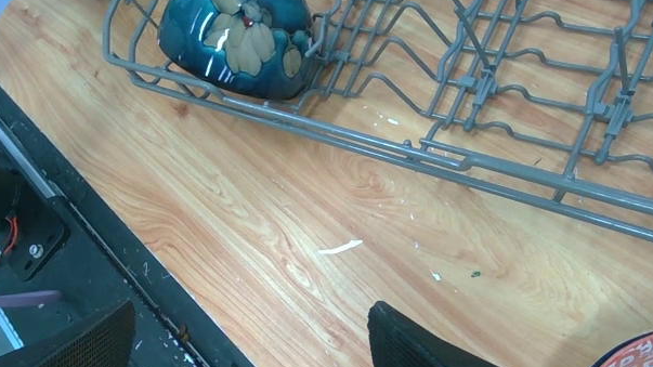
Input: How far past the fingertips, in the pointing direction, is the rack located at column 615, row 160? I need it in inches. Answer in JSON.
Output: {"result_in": 5.9}
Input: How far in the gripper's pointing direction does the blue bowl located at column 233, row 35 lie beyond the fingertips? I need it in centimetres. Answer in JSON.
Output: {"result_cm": 22.1}
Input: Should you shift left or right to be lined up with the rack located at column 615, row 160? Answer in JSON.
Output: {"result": "right"}
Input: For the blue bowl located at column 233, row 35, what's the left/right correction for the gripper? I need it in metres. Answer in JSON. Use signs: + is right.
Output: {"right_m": -0.018}
